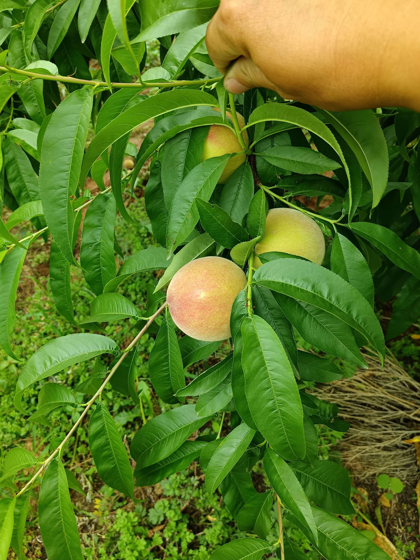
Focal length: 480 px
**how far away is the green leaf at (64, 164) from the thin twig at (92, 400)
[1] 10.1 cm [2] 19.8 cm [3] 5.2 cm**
2

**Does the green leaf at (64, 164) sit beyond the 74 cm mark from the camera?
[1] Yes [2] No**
2

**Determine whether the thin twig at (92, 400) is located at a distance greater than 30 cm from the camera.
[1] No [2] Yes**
2

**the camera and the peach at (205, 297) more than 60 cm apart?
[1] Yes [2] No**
2

